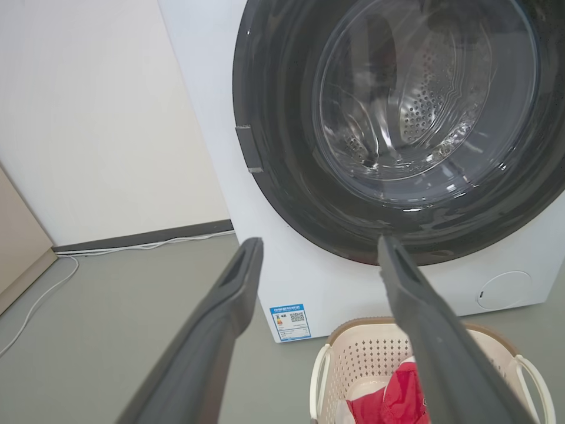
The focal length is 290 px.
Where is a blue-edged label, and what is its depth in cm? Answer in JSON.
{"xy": [288, 315], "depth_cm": 58.6}
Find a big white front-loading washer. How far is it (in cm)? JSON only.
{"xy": [403, 115], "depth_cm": 42.6}
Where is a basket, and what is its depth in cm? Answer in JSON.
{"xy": [364, 352], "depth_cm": 53.7}
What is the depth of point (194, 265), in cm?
96.9
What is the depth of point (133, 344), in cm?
71.2
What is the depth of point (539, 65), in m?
0.367
